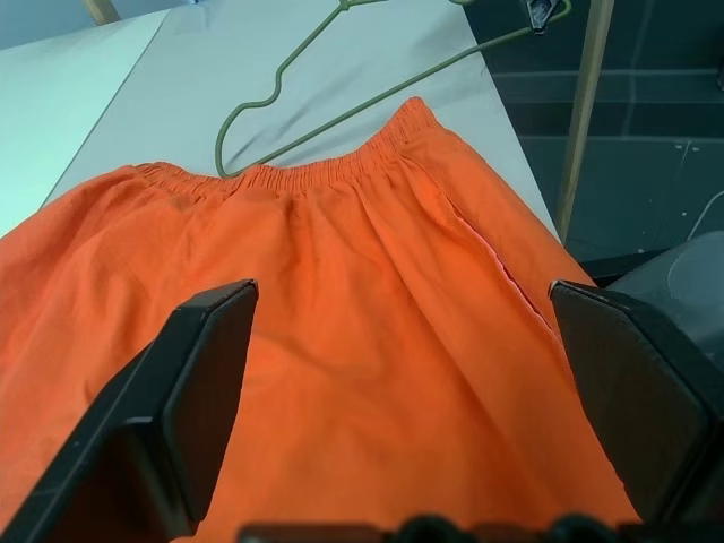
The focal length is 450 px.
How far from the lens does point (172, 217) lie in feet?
0.950

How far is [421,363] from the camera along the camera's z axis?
191mm

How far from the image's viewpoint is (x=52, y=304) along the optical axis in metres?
0.266

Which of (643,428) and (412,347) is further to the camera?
(412,347)

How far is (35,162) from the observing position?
1.410ft

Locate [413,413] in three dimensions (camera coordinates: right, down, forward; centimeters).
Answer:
(2.1, 5.7, 17.9)

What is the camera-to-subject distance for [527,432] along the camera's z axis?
6.27 inches

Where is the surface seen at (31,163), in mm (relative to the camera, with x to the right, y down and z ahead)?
(-320, -104, 430)

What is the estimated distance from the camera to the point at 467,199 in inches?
8.84

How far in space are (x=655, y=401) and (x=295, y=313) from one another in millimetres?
169

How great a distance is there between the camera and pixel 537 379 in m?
0.171

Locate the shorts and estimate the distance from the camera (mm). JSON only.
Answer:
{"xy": [373, 339], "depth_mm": 202}

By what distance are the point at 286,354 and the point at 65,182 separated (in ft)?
1.038

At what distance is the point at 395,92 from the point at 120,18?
0.618 m

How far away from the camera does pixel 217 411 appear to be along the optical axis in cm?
7.8

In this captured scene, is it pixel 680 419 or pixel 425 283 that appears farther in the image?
pixel 425 283

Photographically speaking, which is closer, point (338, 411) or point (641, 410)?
point (641, 410)

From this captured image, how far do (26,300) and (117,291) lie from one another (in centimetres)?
6.5
